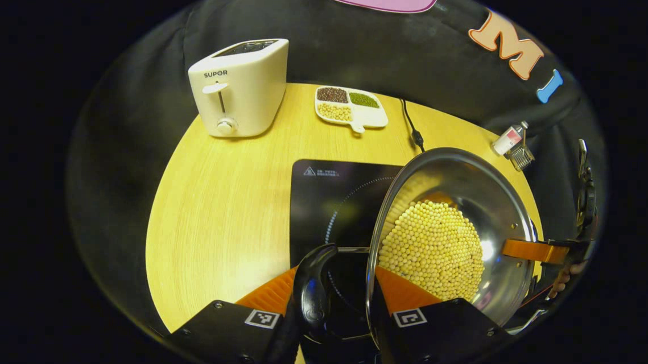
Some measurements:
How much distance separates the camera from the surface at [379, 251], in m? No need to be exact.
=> 0.15
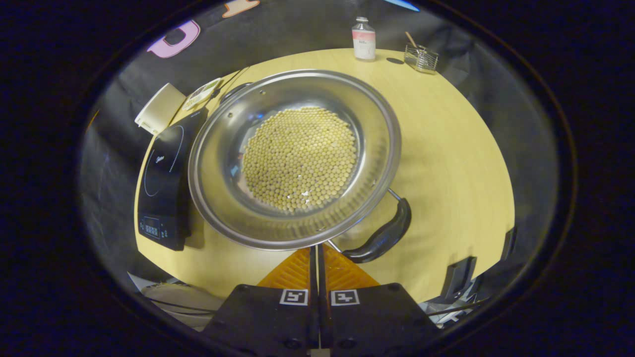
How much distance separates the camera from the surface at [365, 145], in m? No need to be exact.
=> 0.20
